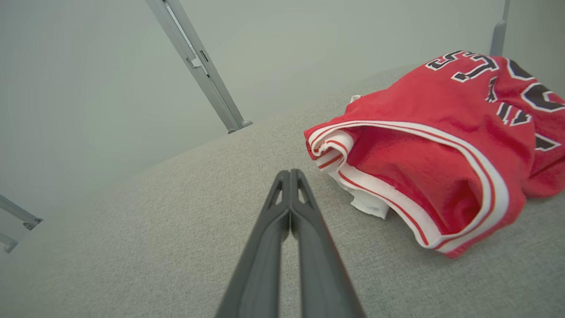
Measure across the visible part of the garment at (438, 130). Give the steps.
True span: about 14.7 cm
Edge pixels: (404, 76), (500, 227)
Span in pixels = sqrt((500 - 404)^2 + (227 - 76)^2) = 179 px
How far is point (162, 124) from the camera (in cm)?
74.9
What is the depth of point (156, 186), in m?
0.40
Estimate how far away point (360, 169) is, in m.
0.20
